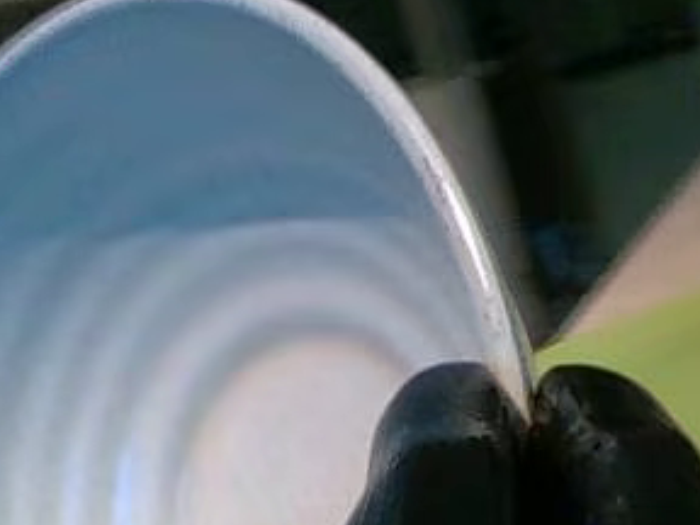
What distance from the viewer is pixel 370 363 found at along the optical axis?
6.03 inches

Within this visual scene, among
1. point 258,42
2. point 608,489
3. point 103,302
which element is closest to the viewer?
point 608,489

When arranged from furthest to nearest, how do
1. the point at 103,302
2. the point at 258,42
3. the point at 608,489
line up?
the point at 103,302 > the point at 258,42 > the point at 608,489

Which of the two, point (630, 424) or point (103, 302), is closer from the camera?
point (630, 424)

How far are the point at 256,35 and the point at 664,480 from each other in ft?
0.272

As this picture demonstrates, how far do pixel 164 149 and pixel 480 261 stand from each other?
0.274 feet

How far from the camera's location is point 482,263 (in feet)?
0.312

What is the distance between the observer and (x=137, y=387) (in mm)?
185

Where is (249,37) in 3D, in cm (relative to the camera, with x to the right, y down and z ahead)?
(-1.3, -2.9, 13.3)

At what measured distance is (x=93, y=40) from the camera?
146mm

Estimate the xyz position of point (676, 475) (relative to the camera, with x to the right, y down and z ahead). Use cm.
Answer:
(2.5, 1.6, 7.1)

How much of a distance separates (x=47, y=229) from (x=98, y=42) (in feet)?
0.149

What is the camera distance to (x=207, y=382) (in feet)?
0.587

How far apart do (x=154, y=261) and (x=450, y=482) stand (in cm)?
11.7

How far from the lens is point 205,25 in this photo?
136mm

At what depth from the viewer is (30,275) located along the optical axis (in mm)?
184

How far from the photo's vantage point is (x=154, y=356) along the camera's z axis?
183mm

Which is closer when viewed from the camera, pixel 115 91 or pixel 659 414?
pixel 659 414

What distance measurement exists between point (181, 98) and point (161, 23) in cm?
1.7

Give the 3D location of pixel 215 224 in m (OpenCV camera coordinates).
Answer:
(-0.022, -0.006, 0.170)

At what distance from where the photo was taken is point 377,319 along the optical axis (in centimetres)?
15.0

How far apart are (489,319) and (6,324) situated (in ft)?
0.395
